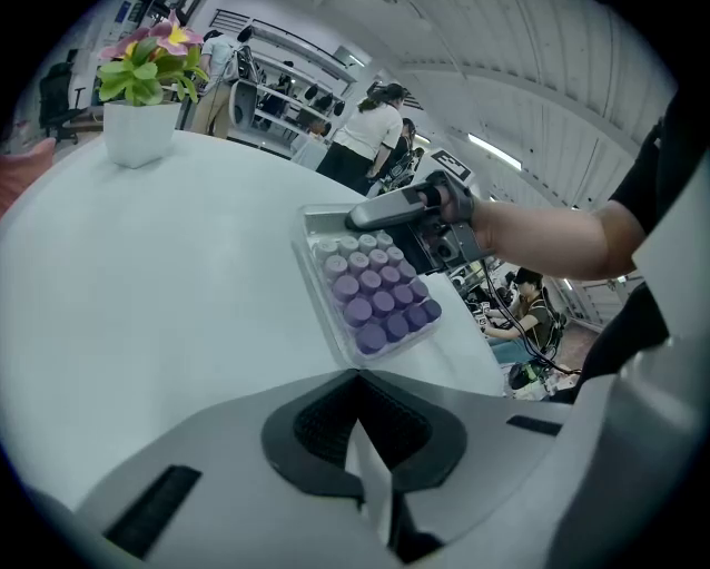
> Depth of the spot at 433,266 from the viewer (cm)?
18.6 cm
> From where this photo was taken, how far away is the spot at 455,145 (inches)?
133.1 in
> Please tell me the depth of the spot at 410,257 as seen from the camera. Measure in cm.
18.4 cm
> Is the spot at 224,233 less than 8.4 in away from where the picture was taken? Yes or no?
Yes
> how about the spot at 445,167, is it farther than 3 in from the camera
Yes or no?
Yes
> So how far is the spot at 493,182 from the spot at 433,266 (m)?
5.868 m
